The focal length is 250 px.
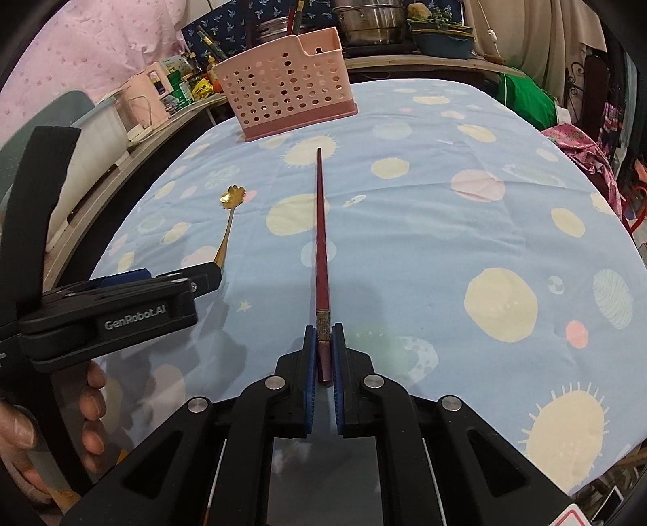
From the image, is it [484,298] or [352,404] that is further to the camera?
[484,298]

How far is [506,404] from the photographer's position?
3.26 inches

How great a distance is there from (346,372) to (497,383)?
79 mm

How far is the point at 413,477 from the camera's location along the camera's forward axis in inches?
1.45

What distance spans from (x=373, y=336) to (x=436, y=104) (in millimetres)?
365

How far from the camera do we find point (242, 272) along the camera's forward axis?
175 mm

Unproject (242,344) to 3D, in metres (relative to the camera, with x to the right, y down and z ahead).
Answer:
(-0.050, 0.043, 0.140)

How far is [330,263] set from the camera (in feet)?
0.53

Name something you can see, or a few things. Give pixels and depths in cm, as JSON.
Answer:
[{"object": "pink perforated utensil basket", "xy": [282, 87], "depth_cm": 28.0}, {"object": "spoon", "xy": [228, 216], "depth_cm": 22.7}, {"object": "dark red chopstick", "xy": [322, 226], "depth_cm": 17.7}]

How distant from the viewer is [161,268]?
0.689 ft

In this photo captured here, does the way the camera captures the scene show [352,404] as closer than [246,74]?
Yes

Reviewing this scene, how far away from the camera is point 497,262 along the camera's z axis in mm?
127

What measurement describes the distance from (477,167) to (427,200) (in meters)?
0.07

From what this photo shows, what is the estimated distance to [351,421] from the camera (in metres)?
0.06

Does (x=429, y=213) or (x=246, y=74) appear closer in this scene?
(x=429, y=213)

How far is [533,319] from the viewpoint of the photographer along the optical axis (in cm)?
10.1

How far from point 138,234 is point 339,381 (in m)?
0.34

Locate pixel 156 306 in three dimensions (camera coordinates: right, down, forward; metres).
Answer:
(-0.070, 0.014, 0.086)
